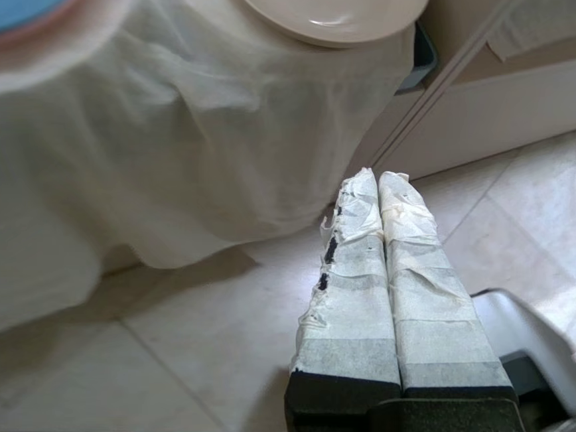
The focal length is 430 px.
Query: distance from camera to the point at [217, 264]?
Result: Approx. 79.2 centimeters
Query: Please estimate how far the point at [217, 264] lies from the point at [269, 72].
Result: Approx. 47.6 centimeters
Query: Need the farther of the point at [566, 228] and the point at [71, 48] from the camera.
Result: The point at [566, 228]
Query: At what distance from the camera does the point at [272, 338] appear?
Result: Approx. 76.6 centimeters
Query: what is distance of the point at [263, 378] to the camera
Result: Approx. 74.2 centimeters
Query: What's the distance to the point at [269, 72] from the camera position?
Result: Approx. 37.9 centimeters
